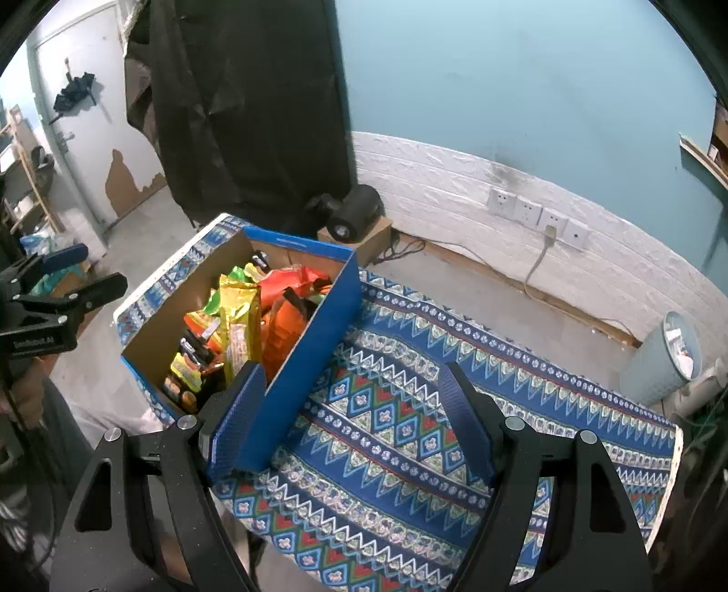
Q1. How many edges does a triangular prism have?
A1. A triangular prism has nine edges.

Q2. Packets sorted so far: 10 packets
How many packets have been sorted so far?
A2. So far, 10 packets have been sorted.

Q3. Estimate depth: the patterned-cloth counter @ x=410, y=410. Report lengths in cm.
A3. That's 33.0 cm.

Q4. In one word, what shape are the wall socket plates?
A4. Square

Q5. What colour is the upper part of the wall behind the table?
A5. Light blue

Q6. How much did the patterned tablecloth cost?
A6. Can't tell from the photo

